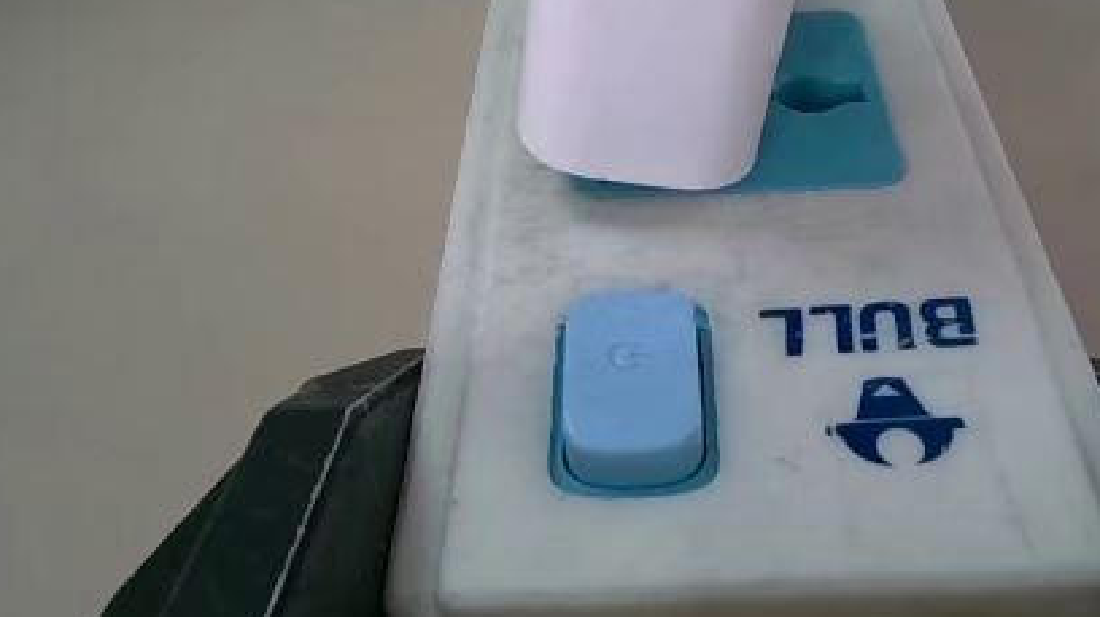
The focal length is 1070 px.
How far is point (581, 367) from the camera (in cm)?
8.2
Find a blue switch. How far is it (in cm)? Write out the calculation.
Location: (632, 381)
Edges: (559, 390), (702, 390)
Span in pixels = 702 - 559 = 143 px
True span ~ 1.1 cm
Distance from the camera = focal length * true span / span in pixels = 1070 * 1.1 / 143 = 8.2 cm
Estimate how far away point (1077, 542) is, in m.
0.07
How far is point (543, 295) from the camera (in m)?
0.09
